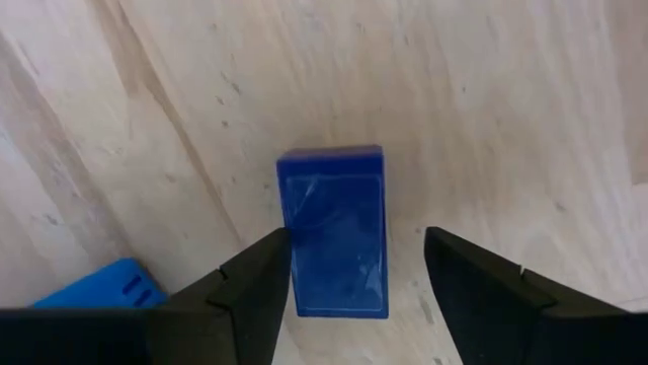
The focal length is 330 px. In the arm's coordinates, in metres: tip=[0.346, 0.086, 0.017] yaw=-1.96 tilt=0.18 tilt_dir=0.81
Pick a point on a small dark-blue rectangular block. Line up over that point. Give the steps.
Small dark-blue rectangular block: pixel (331, 177)
Going straight down, the gripper lands at: (357, 241)
Offset right in the image: about -0.009 m
Offset up in the image: about 0.022 m
Image right, in the arm's axes = (cos(yaw), sin(yaw)) = (cos(-1.96), sin(-1.96)) = (-0.379, -0.925)
Image up, in the arm's axes = (-sin(yaw), cos(yaw)) = (0.925, -0.379)
Move = offset right * image right + offset up * image up = -0.009 * (-0.379, -0.925) + 0.022 * (0.925, -0.379) = (0.024, 0.000) m
Goal = tip + move = (0.346, 0.086) + (0.024, 0.000) = (0.370, 0.086) m
Distance to move = sqrt(0.024^2 + 0.000^2) = 0.024 m
Lined up before moving (within 0.02 m)? 0.024 >= 0.02, so no
